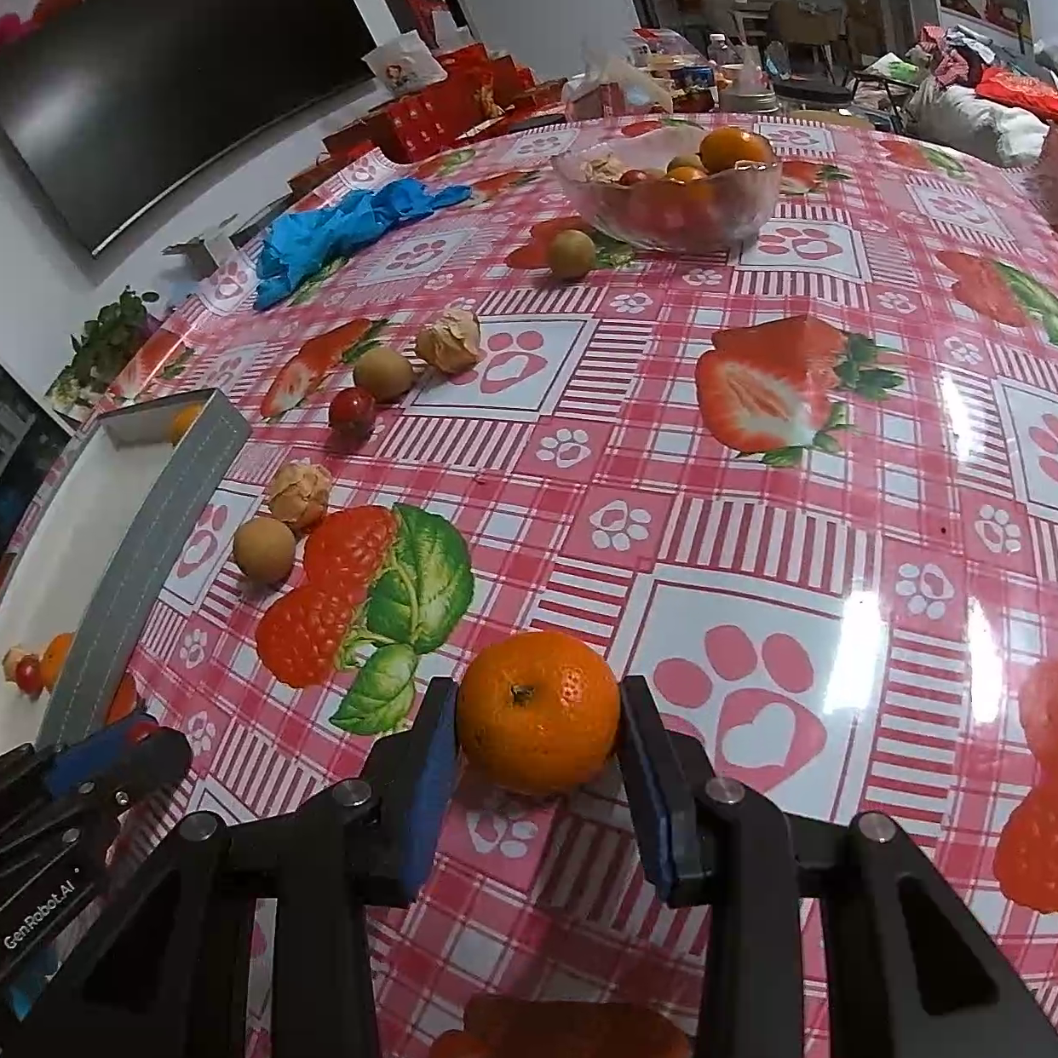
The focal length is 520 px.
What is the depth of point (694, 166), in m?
0.24
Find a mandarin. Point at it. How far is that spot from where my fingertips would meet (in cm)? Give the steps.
Where the fingertips would meet: pixel (538, 705), depth ≈ 12.9 cm
Mandarin: pixel (538, 723), depth ≈ 9.9 cm
Ahead = object depth - fingertip depth = 9.9 - 12.9 = -3.0 cm
Right of the fingertips ≈ 0.0 cm
Down from the fingertips ≈ -0.5 cm
Total distance = √(ahead² + right² + down²) = √((-3.0)² + 0.0² + (-0.5)²) = 3.0 cm
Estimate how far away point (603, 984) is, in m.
0.10
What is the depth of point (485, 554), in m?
0.17
